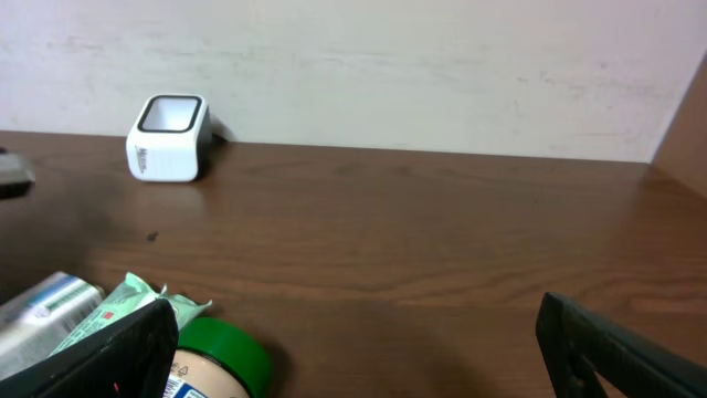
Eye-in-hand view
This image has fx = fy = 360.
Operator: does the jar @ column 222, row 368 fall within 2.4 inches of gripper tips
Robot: no
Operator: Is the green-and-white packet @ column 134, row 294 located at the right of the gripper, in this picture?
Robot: no
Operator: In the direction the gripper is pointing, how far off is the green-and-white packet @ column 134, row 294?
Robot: In the pointing direction, the distance still to close between the jaws and the green-and-white packet @ column 134, row 294 is 5.7 inches.
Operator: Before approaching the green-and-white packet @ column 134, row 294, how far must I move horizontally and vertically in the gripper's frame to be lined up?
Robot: The sideways and vertical offset from the gripper's axis to the green-and-white packet @ column 134, row 294 is 6.5 inches left and 4.3 inches down.
